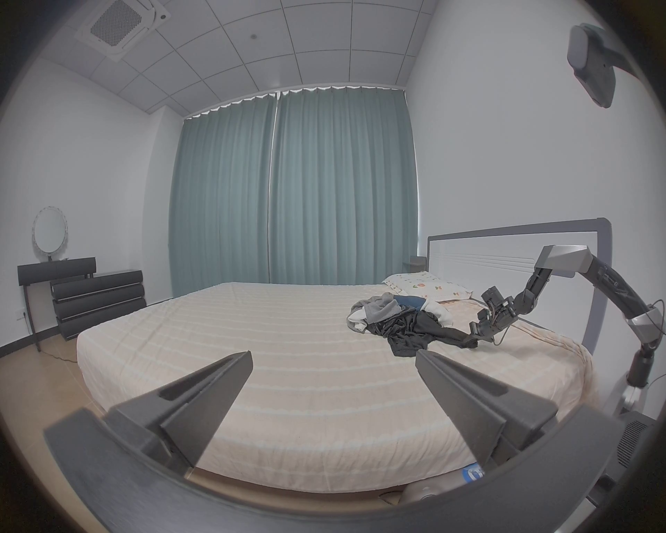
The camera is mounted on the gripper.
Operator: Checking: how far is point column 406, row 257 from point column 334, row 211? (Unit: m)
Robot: 0.96
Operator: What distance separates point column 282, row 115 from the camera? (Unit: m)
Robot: 1.82
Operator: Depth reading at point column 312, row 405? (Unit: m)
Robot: 0.33
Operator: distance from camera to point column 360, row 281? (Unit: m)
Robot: 2.00
